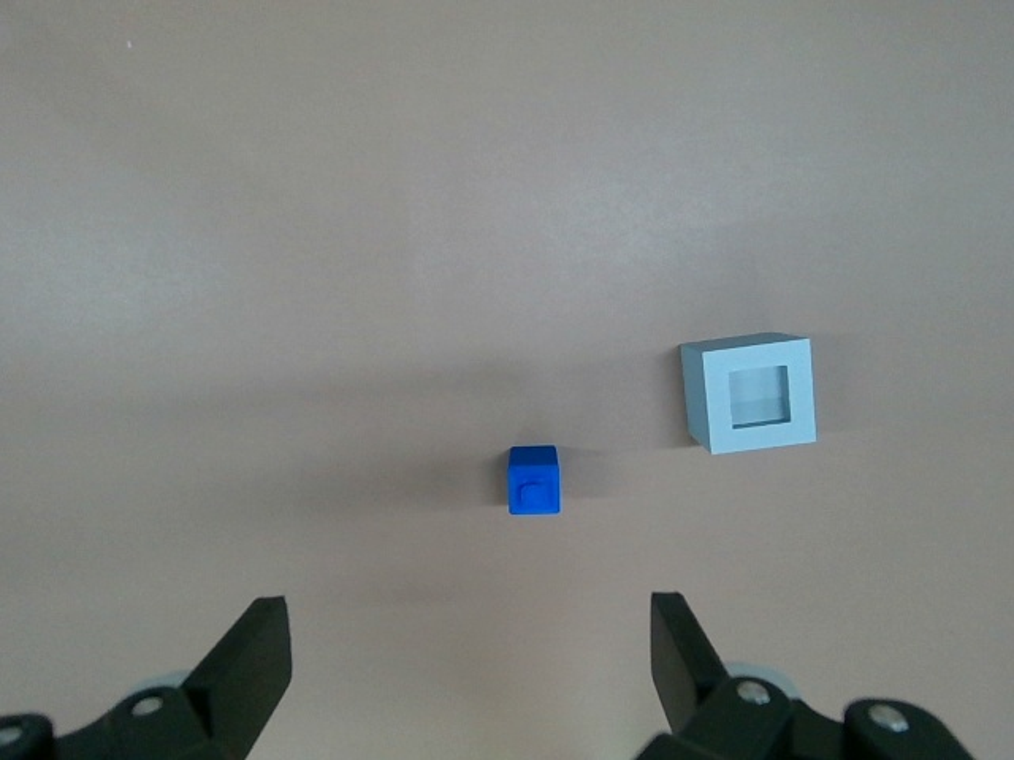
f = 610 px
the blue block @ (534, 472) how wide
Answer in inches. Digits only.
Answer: 1.8
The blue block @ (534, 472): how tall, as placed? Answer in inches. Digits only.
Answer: 3.1
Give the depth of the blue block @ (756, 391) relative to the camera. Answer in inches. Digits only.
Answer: 21.0
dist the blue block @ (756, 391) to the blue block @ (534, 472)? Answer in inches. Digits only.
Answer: 8.2
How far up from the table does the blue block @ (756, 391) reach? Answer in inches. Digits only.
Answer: 3.1
